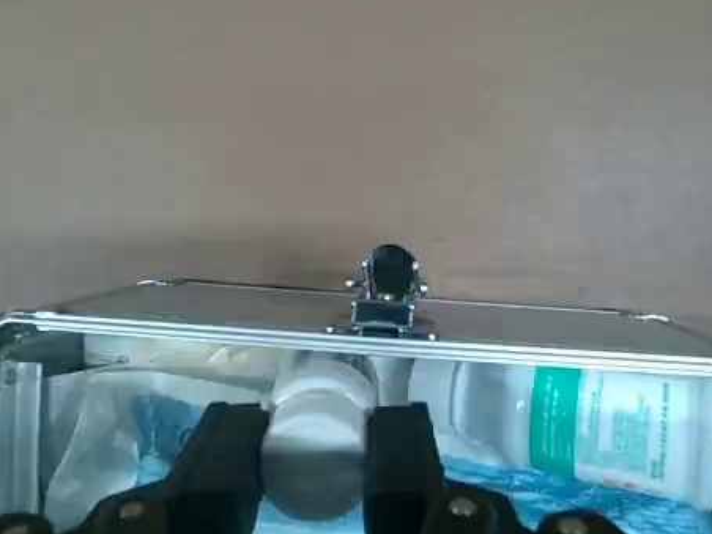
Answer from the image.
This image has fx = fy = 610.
From where this photo was taken, how far away is pixel (148, 460)? Reply in plain English.

Pixel (148, 460) is at a depth of 21.3 cm.

How far is pixel (435, 285) from where the picture was taken? Reply in plain English.

The camera is separated from pixel (435, 285) by 29.5 cm.

Calculate the distance from pixel (435, 285) to pixel (148, 460). Reply in plain English.

From pixel (435, 285) to pixel (148, 460) it is 14.9 cm.

the depth at pixel (476, 129)? Reply in plain English.

Seen from the camera, pixel (476, 129) lies at a depth of 28.9 cm.

depth of pixel (213, 221)
Reply in plain English.

The distance from the camera to pixel (213, 221) is 30.4 cm.

Distance, pixel (263, 126) to pixel (476, 129)? Reply in plain English.

A string stretched from pixel (263, 126) to pixel (476, 129) would measure 10.4 cm.

Looking at this photo, is pixel (429, 66) or pixel (484, 433) farther from where the picture was taken? Reply in plain English.

Of pixel (429, 66) and pixel (484, 433), the camera is farther from pixel (429, 66).

